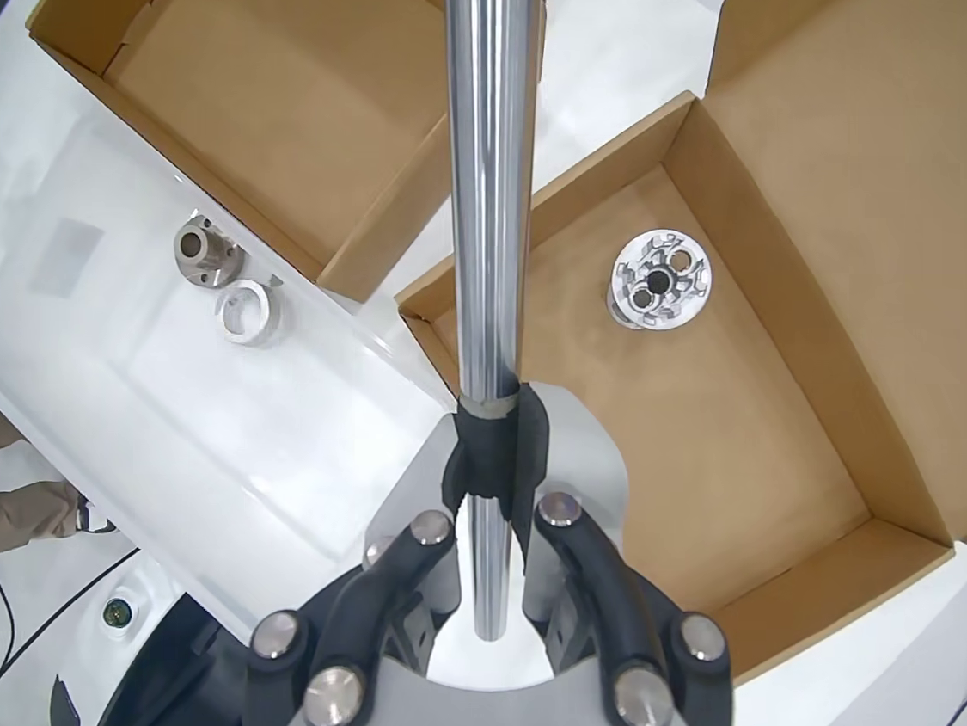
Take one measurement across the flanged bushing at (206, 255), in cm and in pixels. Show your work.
Real size ≈ 4.5 cm
Opposite edges: (186, 279), (224, 236)
Size in pixels = √((224 − 186)² + (279 − 236)²) = 57 px
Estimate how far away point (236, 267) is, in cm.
31.1
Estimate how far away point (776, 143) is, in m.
0.21
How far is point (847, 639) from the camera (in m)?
0.31
